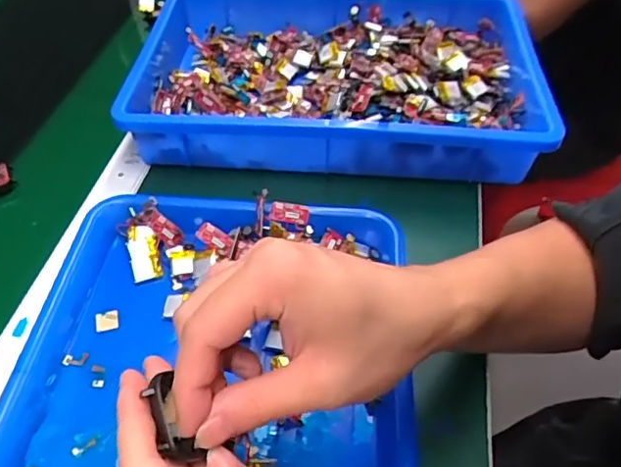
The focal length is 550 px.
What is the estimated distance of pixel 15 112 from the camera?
1.361 meters

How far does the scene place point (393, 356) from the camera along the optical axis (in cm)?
22.8

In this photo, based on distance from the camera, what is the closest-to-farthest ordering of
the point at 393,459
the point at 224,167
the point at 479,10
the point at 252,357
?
the point at 252,357 → the point at 393,459 → the point at 224,167 → the point at 479,10

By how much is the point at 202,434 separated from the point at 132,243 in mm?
235

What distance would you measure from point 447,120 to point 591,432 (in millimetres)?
299

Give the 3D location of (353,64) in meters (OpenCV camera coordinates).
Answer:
(0.041, -0.166, 0.544)

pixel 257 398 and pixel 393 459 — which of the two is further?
pixel 393 459

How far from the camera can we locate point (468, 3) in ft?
1.929

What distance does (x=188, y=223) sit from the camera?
44.9cm

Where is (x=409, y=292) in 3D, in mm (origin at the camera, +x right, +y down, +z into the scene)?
(43, 26, 244)

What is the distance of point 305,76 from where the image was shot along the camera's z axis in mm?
583

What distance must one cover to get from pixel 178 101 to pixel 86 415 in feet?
1.032

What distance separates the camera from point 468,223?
519mm

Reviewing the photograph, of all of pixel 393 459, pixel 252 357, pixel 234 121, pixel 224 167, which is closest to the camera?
pixel 252 357

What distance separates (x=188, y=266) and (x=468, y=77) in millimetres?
324

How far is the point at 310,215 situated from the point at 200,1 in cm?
31.6

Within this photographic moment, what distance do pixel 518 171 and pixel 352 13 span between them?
0.830ft

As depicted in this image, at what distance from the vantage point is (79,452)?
0.326 metres

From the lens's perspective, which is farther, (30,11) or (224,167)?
(30,11)

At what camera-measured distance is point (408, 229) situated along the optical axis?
0.525 meters

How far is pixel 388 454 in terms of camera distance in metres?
0.337

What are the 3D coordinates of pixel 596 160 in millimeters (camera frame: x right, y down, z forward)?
(456, -117, 917)

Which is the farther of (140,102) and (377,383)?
(140,102)
